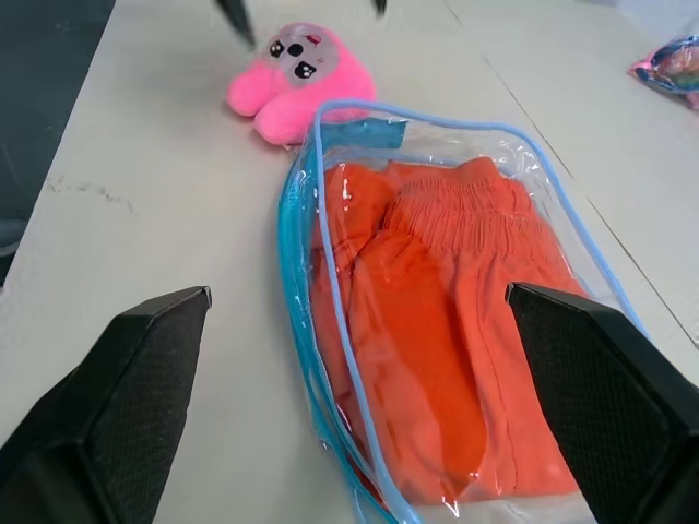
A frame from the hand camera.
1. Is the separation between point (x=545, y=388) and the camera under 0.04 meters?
nope
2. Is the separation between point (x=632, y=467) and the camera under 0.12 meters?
yep
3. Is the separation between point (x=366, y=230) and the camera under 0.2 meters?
nope
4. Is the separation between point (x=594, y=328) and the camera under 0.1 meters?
yep
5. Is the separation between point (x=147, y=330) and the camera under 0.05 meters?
nope
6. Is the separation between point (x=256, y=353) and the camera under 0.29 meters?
yep
